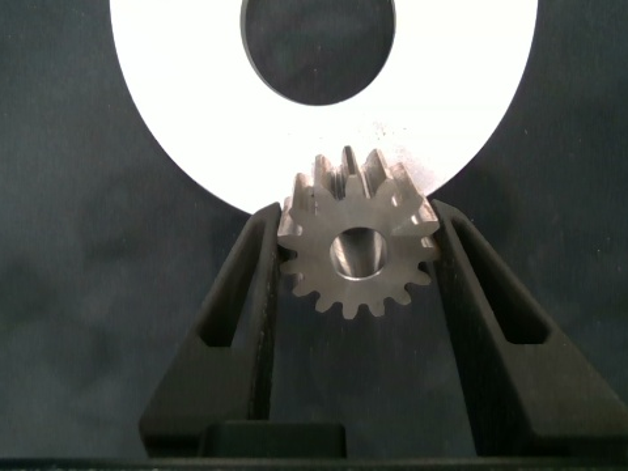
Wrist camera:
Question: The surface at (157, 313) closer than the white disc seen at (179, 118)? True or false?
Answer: False.

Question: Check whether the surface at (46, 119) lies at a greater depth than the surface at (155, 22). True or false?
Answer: True.

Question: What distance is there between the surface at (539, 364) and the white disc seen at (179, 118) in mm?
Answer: About 133 mm, straight-line.

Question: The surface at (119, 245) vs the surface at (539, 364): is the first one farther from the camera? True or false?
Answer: True.

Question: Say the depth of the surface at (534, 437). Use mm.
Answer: 63 mm from the camera.

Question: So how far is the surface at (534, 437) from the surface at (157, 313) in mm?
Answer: Roughly 160 mm.

